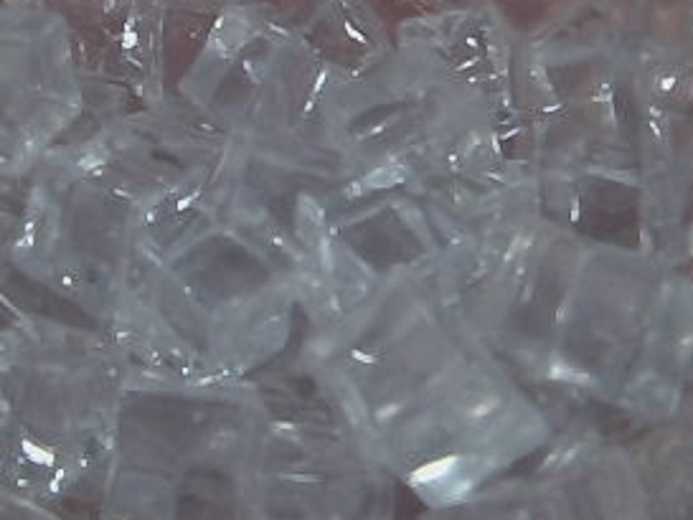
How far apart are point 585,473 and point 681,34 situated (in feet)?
0.308

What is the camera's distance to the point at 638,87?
0.205 metres

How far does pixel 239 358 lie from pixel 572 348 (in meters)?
0.048

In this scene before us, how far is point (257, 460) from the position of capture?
16.3 cm

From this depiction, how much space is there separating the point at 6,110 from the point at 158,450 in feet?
0.229

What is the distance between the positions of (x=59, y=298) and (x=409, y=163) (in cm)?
6.1

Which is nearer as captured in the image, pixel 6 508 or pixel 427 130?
pixel 6 508

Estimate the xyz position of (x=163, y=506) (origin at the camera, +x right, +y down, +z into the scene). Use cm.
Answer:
(-2.5, 3.3, 16.0)

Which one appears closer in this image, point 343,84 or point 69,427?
point 69,427

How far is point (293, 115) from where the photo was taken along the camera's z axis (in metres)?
0.204

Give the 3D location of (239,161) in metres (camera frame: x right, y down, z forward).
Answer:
(-0.018, -0.016, 0.194)

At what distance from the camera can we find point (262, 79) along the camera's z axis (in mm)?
206

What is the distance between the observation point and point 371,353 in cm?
16.7

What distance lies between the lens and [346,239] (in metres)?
0.183

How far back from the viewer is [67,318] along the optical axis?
18.0cm

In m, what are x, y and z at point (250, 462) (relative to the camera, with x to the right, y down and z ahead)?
(-0.013, 0.027, 0.162)

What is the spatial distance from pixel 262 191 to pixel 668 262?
64mm

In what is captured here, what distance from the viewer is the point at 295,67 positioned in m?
0.208

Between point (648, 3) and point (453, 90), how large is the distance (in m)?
0.042

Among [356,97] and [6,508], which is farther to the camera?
[356,97]

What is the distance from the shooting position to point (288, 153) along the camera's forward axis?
19.7 cm
